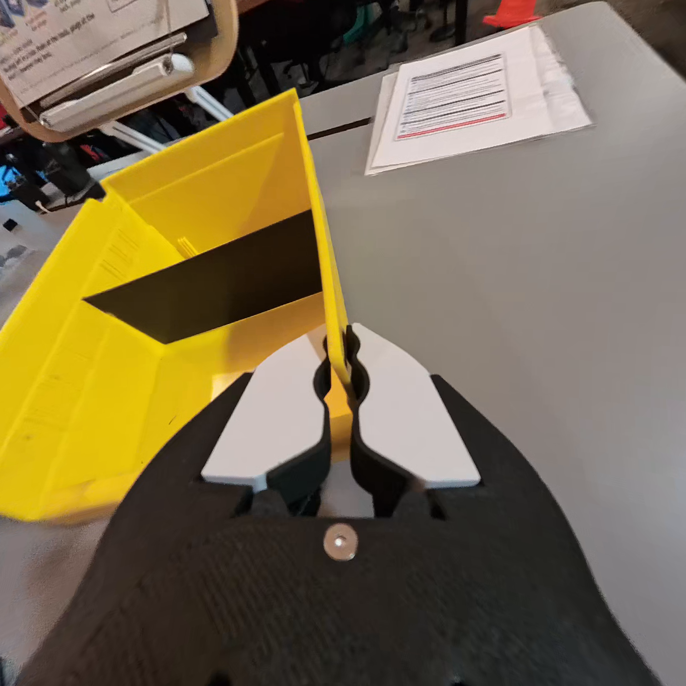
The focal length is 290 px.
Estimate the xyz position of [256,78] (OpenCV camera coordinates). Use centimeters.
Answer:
(-63.4, -193.7, 210.7)

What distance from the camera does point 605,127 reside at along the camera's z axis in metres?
0.261

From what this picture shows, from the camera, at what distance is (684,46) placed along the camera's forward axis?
4.584 ft

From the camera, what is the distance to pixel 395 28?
2.612 m

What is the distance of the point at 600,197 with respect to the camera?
0.224m

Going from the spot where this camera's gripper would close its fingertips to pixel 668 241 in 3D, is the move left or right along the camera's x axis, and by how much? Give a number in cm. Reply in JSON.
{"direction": "right", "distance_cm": 21.5}

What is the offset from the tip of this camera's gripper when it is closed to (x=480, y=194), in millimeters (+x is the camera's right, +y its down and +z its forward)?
(126, -129, 118)

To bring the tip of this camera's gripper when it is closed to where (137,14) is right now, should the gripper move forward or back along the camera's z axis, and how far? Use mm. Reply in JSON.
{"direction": "forward", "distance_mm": 130}

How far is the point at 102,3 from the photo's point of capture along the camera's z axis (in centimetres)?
27.6

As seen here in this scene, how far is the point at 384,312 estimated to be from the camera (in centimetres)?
22.9

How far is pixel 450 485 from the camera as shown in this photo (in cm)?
6.4

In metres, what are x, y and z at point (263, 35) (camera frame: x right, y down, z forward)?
(-0.402, -1.550, 1.450)

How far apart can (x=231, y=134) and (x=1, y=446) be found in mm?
279

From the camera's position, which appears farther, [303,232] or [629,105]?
[629,105]

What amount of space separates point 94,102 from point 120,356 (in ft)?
0.999

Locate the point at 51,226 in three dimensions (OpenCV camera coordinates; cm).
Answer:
(-58.9, -23.5, 58.2)

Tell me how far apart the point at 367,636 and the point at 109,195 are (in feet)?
1.220

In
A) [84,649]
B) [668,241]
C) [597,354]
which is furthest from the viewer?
[668,241]

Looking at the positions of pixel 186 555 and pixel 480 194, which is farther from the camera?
pixel 480 194

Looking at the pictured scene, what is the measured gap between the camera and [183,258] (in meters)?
0.333

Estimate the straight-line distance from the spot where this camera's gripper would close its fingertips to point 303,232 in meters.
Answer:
0.098

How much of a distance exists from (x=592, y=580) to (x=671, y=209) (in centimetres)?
27.4

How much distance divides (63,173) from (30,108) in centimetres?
35.2

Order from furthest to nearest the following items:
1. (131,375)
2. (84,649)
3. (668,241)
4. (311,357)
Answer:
(131,375) → (668,241) → (311,357) → (84,649)

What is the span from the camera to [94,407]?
20.5cm

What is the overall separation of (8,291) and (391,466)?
70.9 centimetres

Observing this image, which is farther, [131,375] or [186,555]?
[131,375]
